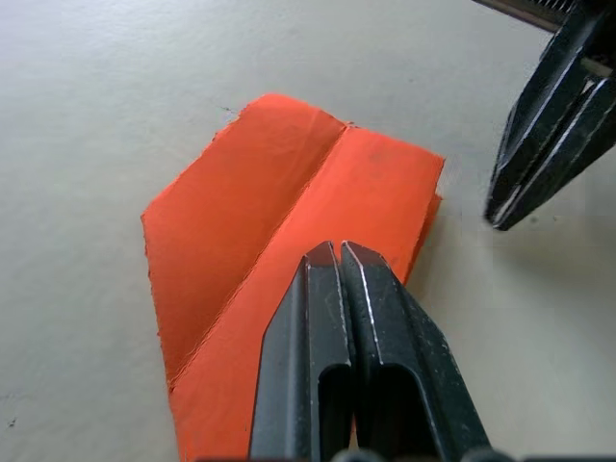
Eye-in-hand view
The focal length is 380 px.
Operator: So how far away from us is point (x=239, y=64) in this picture?
1) 171 mm
2) 354 mm
Robot: 1
Operator: Point (x=33, y=287) closer than 210 mm to the lens?
1) No
2) Yes
Robot: 2
Operator: Straight-line distance, point (x=598, y=125) to point (x=332, y=344)?
1) 28 mm
2) 176 mm
3) 51 mm
4) 95 mm
Robot: 4
Operator: How much depth separates point (x=332, y=344) from point (x=551, y=55)?
1) 50 mm
2) 28 mm
Robot: 1
